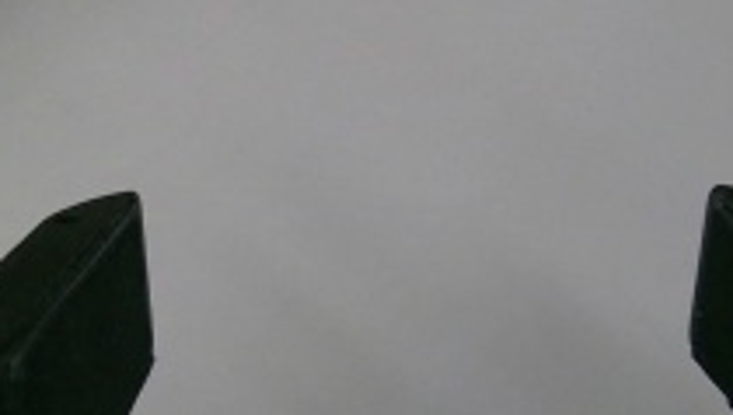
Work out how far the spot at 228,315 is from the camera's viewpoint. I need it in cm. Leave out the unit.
20.8

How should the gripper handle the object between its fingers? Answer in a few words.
No object there to handle

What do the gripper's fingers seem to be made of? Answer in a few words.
Probably plastic or rubber

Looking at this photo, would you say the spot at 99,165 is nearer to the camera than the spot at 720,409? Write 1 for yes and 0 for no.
0

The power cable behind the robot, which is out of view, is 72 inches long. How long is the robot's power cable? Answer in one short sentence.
The power cable is 72 inches long.

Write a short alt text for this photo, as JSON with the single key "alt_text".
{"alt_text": "Two dark gripper fingers, one at each side, in front of a plain pale grey surface"}

